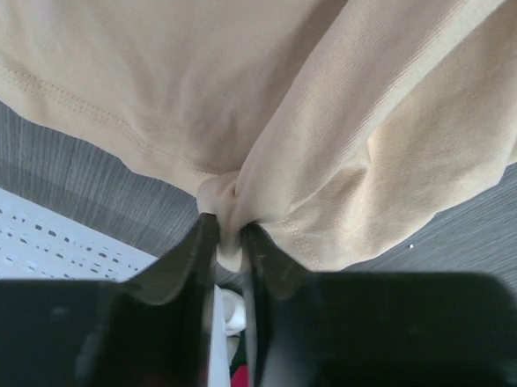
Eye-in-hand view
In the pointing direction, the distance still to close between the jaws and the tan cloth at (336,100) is 12 millimetres.
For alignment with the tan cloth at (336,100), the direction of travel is right.
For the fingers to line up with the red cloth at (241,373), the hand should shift 7 millimetres to the right.
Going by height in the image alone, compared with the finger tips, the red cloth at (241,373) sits lower.
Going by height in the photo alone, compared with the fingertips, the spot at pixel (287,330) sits lower.
